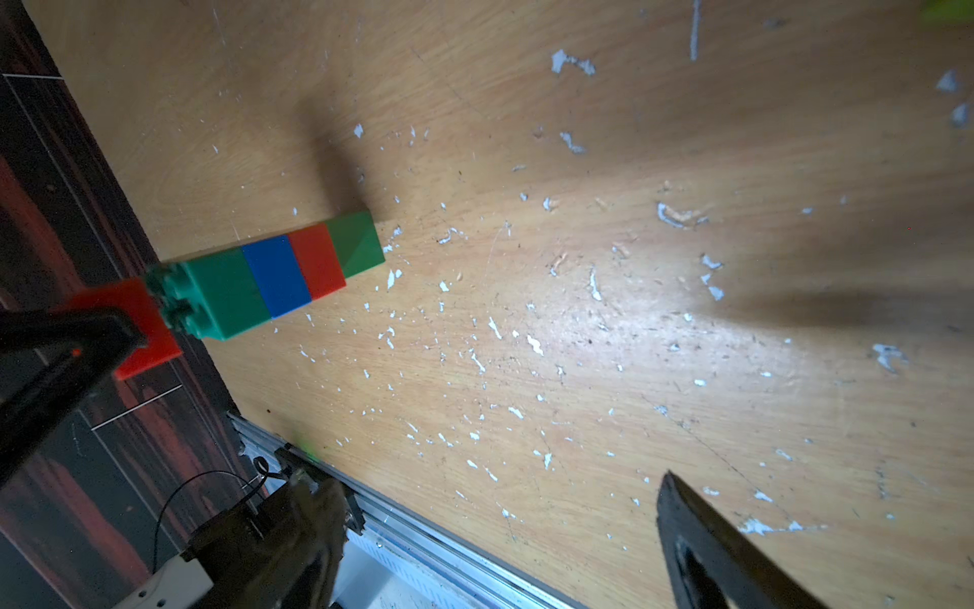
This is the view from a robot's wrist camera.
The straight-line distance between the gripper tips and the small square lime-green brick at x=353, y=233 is 15.2 cm.
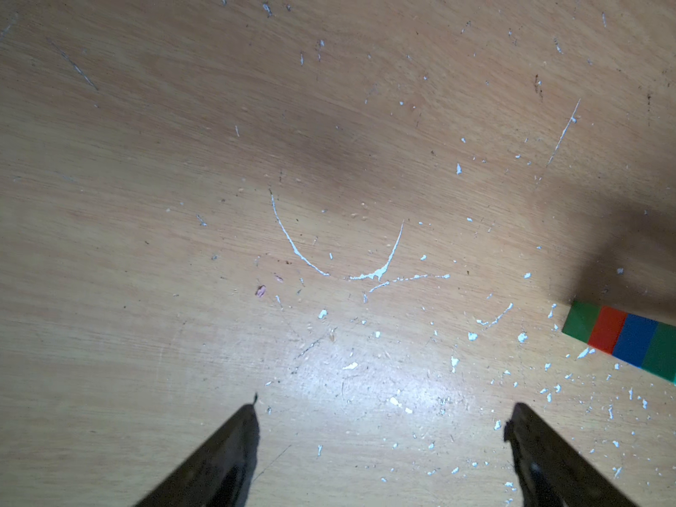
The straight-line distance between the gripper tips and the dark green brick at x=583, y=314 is 24.0 cm.
